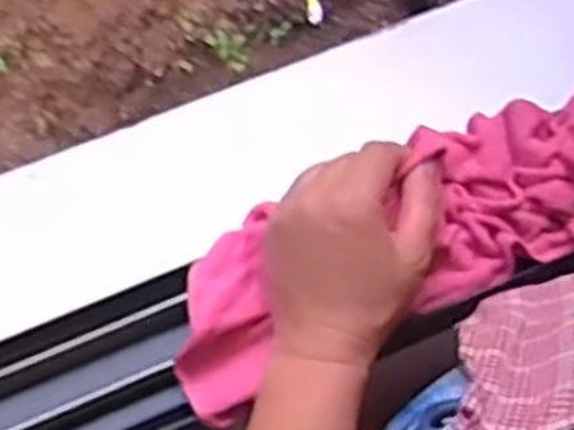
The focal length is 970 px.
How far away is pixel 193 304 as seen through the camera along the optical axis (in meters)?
0.539

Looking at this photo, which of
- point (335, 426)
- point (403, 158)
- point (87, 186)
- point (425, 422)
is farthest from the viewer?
point (87, 186)

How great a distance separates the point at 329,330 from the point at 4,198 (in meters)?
0.263

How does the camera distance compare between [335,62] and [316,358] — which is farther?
[335,62]

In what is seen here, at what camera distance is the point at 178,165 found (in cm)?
67.3

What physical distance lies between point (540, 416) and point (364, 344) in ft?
0.563

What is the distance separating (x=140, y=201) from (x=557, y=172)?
11.36 inches

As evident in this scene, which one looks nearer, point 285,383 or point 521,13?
point 285,383

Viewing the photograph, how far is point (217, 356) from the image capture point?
0.535 metres

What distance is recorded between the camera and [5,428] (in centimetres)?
53.4

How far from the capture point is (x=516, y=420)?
32.9cm

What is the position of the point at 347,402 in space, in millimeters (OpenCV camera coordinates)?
(30, 94, 481)

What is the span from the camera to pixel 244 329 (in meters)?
0.537

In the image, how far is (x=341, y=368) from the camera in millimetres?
484

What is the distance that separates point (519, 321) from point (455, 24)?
0.320 m

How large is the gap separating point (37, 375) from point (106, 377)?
38 millimetres

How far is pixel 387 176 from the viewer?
1.703 ft

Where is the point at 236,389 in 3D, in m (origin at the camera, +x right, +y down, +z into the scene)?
(-0.027, 0.096, 0.530)

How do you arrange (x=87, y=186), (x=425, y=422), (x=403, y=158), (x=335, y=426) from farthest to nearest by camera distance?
(x=87, y=186) > (x=403, y=158) > (x=335, y=426) > (x=425, y=422)

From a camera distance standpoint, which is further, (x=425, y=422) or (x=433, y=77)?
(x=433, y=77)

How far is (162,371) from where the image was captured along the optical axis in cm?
53.8

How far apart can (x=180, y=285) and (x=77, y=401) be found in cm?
8.5

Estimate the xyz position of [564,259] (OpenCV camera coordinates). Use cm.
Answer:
(15.9, 2.5, 54.6)
